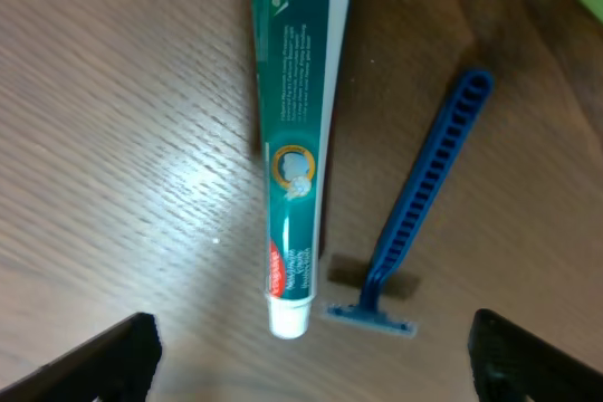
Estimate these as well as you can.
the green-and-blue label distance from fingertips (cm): 9
